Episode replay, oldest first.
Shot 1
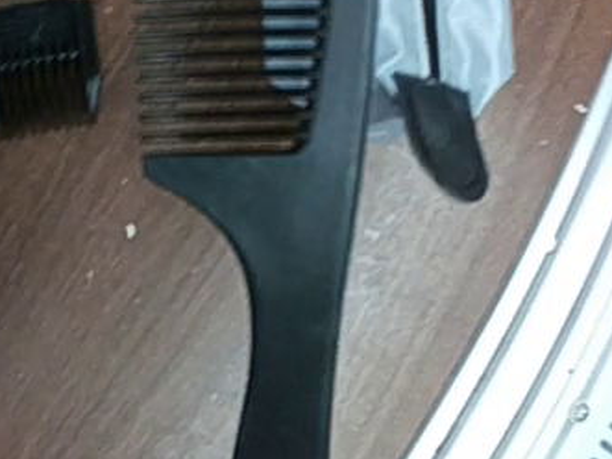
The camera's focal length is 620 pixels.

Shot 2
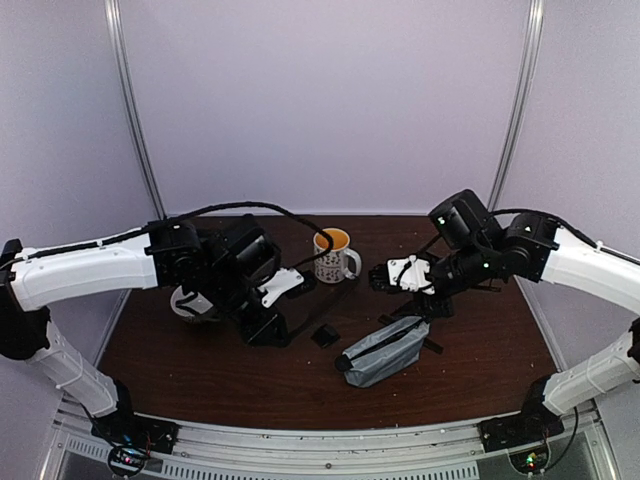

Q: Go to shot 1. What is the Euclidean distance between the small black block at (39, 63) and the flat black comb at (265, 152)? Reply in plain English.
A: From the small black block at (39, 63) to the flat black comb at (265, 152) it is 19.1 cm.
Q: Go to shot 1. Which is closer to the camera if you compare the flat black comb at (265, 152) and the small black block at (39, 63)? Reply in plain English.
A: Of the flat black comb at (265, 152) and the small black block at (39, 63), the camera is closer to the flat black comb.
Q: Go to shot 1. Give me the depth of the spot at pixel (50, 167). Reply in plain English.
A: The z-distance from the camera to the spot at pixel (50, 167) is 23.3 cm.
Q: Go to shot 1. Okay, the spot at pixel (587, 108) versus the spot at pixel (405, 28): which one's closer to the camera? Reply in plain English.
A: Looking at the spot at pixel (587, 108) and the spot at pixel (405, 28), the camera sits closer to the spot at pixel (405, 28).
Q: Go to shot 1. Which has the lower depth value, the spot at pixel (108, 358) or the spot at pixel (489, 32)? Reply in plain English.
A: Of the spot at pixel (108, 358) and the spot at pixel (489, 32), the camera is closer to the spot at pixel (489, 32).
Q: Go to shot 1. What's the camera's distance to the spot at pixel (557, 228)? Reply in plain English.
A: The distance from the camera to the spot at pixel (557, 228) comes out to 29.4 cm.
